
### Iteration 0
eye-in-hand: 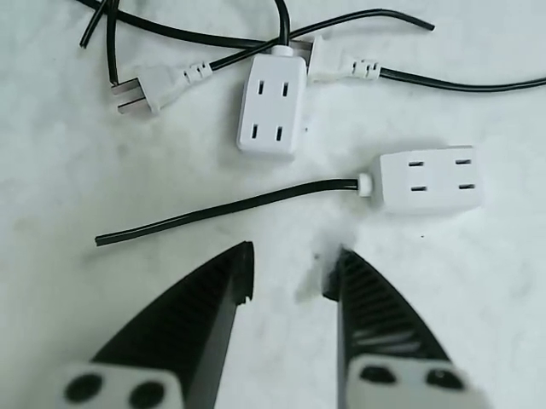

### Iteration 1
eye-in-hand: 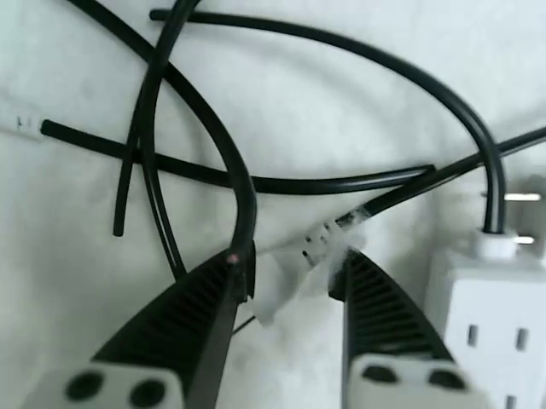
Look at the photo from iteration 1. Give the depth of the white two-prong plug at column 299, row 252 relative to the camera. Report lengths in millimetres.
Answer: The z-distance from the camera to the white two-prong plug at column 299, row 252 is 122 mm.
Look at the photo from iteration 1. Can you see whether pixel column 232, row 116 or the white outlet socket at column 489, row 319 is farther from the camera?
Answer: Ranking pixel column 232, row 116 and the white outlet socket at column 489, row 319 by depth, the farther comes out as pixel column 232, row 116.
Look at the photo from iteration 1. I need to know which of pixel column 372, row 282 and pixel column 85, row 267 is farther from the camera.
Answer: Of pixel column 372, row 282 and pixel column 85, row 267, the one with the larger depth is pixel column 85, row 267.
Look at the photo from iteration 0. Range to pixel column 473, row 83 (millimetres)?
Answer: Looking through the camera, pixel column 473, row 83 is about 207 mm away.
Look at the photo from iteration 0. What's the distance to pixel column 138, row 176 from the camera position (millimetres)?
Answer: The depth at pixel column 138, row 176 is 199 mm.
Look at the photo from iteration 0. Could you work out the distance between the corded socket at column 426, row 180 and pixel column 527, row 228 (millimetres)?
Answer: Straight-line distance, the corded socket at column 426, row 180 to pixel column 527, row 228: 62 mm.
